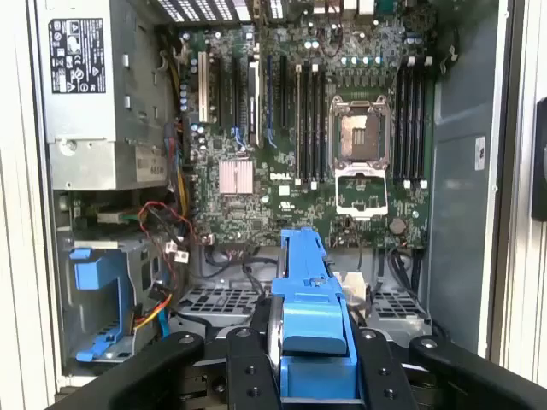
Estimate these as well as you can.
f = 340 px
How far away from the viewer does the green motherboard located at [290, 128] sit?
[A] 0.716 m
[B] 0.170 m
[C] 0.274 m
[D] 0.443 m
[D] 0.443 m

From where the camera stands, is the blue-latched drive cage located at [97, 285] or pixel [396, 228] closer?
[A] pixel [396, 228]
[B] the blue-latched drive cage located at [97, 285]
[B] the blue-latched drive cage located at [97, 285]

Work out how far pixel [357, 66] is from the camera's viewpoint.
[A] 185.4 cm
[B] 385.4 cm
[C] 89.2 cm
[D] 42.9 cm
[D] 42.9 cm

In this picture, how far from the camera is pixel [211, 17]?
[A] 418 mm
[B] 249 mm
[A] 418 mm

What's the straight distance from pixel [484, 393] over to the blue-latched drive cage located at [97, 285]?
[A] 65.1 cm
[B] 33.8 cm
[B] 33.8 cm

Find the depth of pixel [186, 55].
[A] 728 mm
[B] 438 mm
[B] 438 mm

